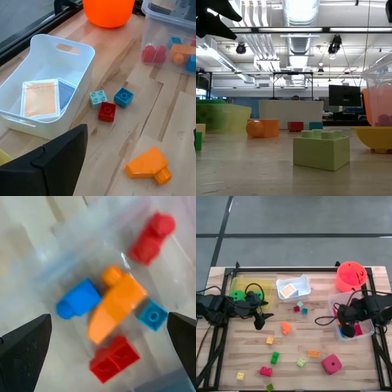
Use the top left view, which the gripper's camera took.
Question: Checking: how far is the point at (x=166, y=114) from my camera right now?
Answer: Roughly 37.4 centimetres from the viewpoint.

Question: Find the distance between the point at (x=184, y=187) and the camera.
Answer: Its depth is about 28.4 centimetres.

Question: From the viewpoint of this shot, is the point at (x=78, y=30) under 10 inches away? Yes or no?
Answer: No.

